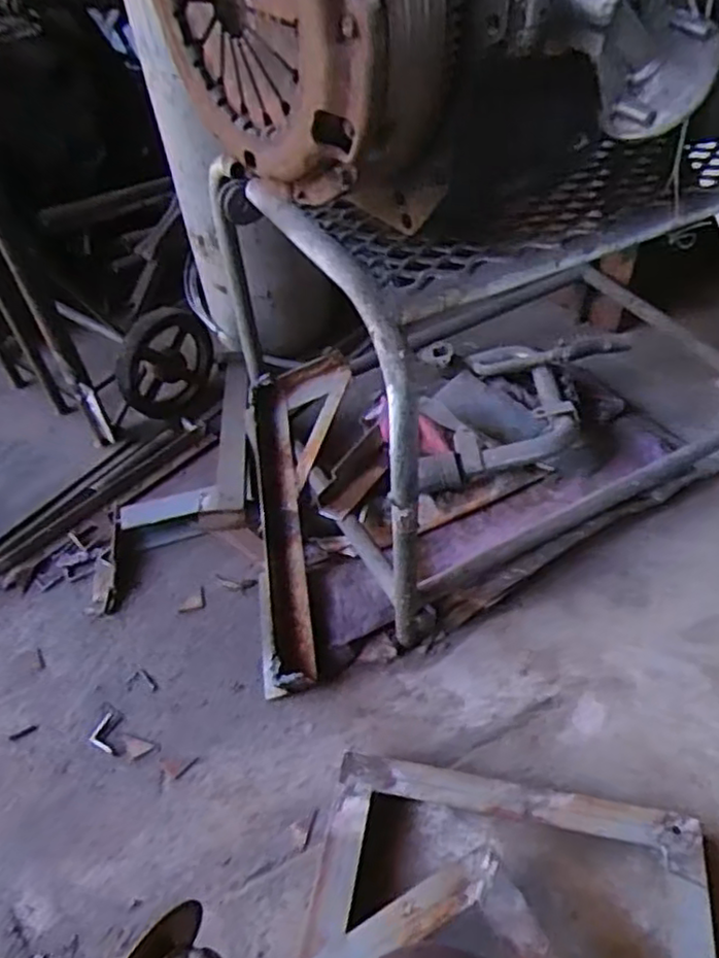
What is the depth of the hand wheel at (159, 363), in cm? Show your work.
Edge pixels: (164, 306), (164, 420)
True size ≈ 19.0 cm
Size in pixels = 420 − 306 = 114 px
Focal length ≈ 710 px
Distance = focal length × true size / size in pixels = 710 × 19.0 / 114 = 118.3 cm
